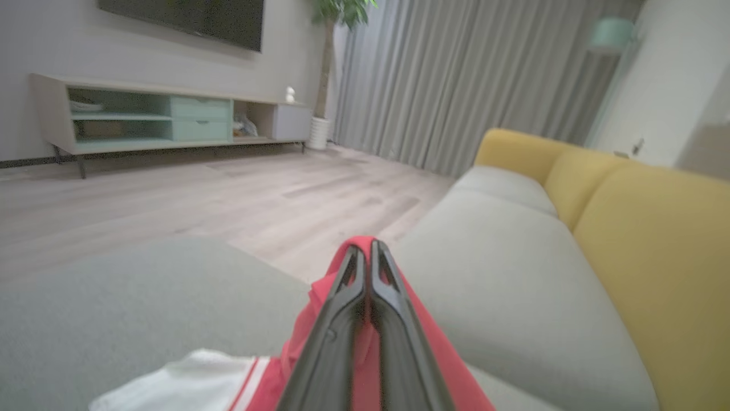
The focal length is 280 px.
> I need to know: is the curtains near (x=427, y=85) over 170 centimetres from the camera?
yes
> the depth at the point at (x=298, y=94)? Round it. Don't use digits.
three hundred sixteen centimetres
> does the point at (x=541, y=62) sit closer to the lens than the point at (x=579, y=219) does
no
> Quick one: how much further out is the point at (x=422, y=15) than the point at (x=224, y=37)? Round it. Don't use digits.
one hundred centimetres
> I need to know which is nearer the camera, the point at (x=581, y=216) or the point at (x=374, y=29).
the point at (x=581, y=216)
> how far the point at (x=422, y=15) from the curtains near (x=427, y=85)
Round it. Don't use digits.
seventy-four centimetres
